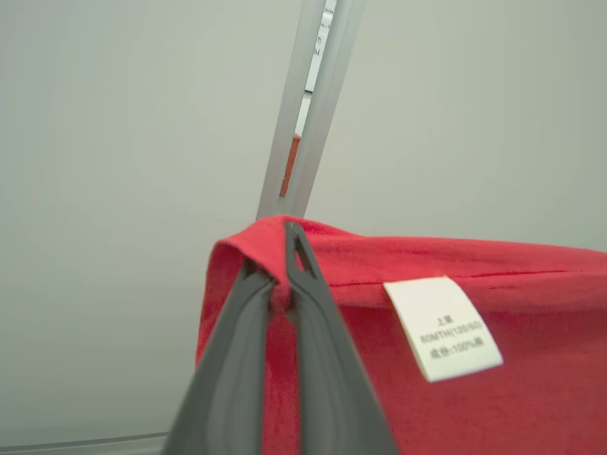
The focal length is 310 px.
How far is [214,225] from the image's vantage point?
0.464 metres

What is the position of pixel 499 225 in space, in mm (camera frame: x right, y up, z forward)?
(399, 5, 665)

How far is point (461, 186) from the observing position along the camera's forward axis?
59.2cm

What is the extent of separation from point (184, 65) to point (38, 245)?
324 mm

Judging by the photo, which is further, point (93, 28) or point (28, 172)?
point (28, 172)

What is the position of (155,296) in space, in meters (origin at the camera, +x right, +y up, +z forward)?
(-0.240, -0.113, 0.483)

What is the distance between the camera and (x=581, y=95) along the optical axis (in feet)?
1.961

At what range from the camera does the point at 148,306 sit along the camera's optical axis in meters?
0.486

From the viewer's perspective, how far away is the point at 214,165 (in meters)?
0.428

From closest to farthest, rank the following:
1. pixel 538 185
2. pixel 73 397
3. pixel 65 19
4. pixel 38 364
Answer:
pixel 65 19 < pixel 38 364 < pixel 73 397 < pixel 538 185

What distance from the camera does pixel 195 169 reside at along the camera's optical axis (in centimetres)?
42.1

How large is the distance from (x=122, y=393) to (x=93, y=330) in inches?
6.10

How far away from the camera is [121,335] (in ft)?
1.612

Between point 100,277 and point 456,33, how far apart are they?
2.149 ft

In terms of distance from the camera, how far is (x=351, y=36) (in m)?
0.425

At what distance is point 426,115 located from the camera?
0.509 m

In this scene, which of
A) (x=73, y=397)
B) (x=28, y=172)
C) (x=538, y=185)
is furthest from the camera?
(x=538, y=185)

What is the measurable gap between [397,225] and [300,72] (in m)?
0.317

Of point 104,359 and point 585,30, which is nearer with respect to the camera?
point 104,359

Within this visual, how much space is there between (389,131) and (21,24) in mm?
499

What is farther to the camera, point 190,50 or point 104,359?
point 104,359

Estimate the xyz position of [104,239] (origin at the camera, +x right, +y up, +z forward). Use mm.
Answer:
(-289, -17, 418)

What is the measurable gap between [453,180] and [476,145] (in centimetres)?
7.0
